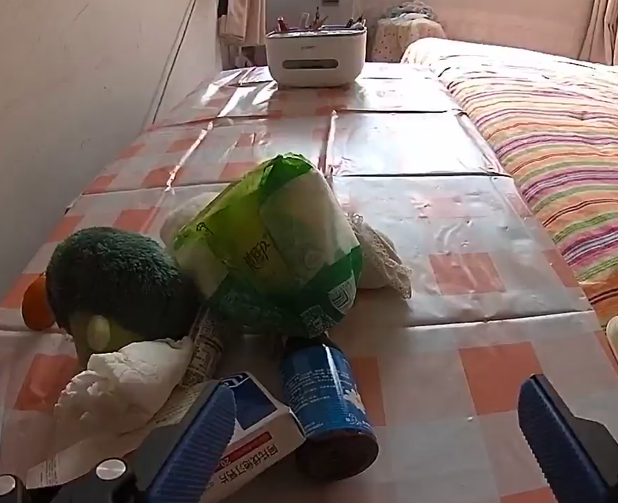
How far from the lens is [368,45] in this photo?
2.319 metres

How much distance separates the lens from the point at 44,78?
0.627 metres

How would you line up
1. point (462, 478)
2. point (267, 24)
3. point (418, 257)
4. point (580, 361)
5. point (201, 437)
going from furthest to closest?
point (267, 24)
point (418, 257)
point (580, 361)
point (462, 478)
point (201, 437)

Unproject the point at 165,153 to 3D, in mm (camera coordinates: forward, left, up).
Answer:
(612, 224, 149)

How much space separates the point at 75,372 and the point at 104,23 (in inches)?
33.09

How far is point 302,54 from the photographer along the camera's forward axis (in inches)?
30.75

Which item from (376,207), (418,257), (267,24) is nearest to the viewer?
(418,257)

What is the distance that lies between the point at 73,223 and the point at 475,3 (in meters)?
2.685

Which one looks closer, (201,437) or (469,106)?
(201,437)

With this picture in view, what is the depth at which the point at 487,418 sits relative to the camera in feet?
0.747

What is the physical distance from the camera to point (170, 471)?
7.8 centimetres

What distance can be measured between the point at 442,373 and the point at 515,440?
6.8 cm

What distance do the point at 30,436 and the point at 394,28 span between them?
238.8cm

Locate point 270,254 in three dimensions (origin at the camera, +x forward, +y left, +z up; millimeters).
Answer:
(238, 22, -1)

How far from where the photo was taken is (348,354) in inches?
11.14

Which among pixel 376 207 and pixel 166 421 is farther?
pixel 376 207

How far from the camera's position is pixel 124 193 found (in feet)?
1.695

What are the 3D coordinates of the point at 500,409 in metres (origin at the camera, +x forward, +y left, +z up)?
(0.232, -0.117, -0.099)

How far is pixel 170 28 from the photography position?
44.24 inches

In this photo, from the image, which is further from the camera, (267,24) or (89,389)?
(267,24)

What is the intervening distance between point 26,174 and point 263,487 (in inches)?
26.81

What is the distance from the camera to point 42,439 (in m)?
0.233

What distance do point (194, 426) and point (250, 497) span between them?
0.144 m
